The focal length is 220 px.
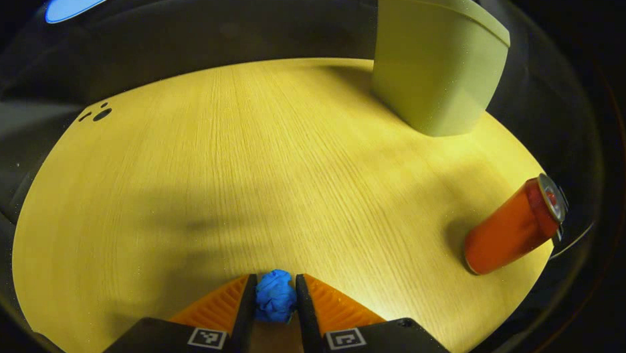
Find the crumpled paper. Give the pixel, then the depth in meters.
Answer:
[275,296], 0.107 meters

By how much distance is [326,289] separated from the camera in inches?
4.49

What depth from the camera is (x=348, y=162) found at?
0.762 feet

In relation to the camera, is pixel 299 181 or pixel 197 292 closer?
pixel 197 292

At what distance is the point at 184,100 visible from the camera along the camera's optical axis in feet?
1.010

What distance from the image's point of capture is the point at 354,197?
0.200 meters

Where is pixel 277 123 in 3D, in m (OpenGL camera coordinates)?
(-0.045, 0.079, -0.270)

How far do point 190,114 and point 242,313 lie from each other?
1.017 ft

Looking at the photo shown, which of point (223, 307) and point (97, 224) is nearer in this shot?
point (223, 307)

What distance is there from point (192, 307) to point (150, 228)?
0.372ft

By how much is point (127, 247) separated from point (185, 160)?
12.7 cm

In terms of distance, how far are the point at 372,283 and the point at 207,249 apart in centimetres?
13.4

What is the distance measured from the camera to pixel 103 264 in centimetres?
10.7

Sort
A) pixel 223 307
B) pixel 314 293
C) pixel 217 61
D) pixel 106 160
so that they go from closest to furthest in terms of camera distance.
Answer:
pixel 223 307 < pixel 314 293 < pixel 106 160 < pixel 217 61

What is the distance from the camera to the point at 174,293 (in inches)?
4.49

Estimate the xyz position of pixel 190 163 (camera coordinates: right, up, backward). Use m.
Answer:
(-0.133, 0.018, -0.207)

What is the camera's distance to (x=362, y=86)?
38.8cm

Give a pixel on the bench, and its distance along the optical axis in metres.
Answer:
(250, 165), 0.214 metres

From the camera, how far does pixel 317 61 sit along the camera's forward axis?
48.1 cm
